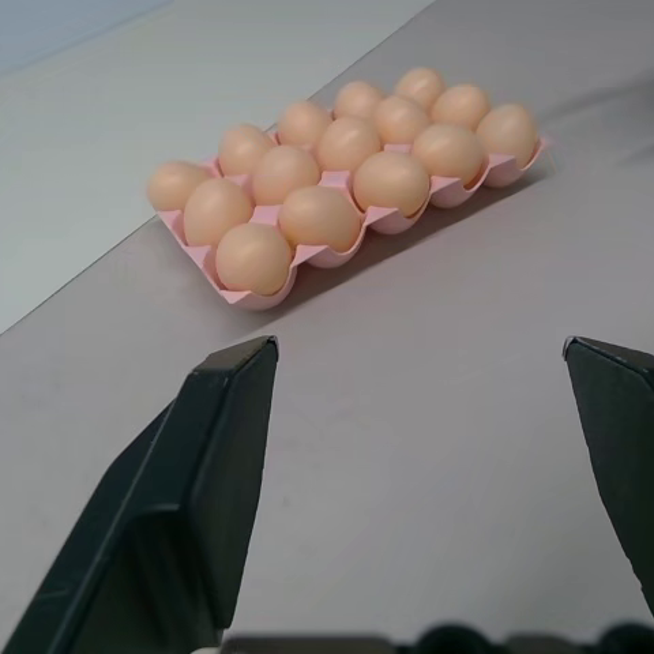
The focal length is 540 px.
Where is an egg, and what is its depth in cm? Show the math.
Position in the image: (320, 214)
Opposite edges: (280, 211), (361, 223)
Span in pixels = √((361 − 280)² + (223 − 211)²) = 82 px
True span ≈ 4.3 cm
Distance = focal length × true span / span in pixels = 540 × 4.3 / 82 = 28.3 cm
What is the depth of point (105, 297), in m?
0.31
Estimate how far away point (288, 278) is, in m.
0.27
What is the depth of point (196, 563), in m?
0.06
